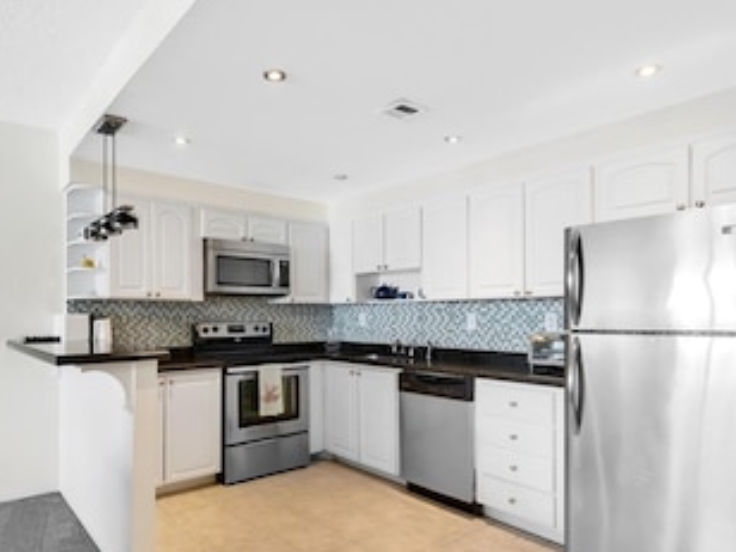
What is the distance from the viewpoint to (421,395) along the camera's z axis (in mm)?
3434

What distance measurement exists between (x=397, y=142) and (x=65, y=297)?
2.51 m

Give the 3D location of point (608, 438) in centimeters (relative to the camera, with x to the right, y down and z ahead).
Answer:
(104, 74, 228)

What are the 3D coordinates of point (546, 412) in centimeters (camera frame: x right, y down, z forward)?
(96, 78, 282)

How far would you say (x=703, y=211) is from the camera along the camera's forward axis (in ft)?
7.01

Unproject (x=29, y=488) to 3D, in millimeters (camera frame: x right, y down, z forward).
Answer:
(-2353, 1478, 3159)

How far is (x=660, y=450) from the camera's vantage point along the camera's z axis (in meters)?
2.13

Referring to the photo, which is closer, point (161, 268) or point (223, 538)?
point (223, 538)

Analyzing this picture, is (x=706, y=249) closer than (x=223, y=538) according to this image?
Yes

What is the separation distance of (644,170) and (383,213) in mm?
2004

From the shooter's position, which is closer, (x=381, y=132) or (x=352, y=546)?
(x=352, y=546)

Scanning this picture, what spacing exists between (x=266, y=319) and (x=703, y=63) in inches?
138

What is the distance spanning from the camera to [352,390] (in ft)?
12.9

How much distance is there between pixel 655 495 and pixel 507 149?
2250 millimetres

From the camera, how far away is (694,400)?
6.80 ft

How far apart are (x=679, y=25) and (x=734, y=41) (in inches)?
12.1

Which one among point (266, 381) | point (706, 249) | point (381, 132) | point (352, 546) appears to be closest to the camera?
point (706, 249)

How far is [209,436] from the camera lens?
11.4 feet

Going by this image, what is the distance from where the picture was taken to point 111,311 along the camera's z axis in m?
3.76

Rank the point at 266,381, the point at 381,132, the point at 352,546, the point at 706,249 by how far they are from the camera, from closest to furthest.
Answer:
the point at 706,249
the point at 352,546
the point at 381,132
the point at 266,381

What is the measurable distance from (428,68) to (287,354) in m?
2.69

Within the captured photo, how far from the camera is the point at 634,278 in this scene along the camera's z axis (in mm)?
2269

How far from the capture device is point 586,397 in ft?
7.72
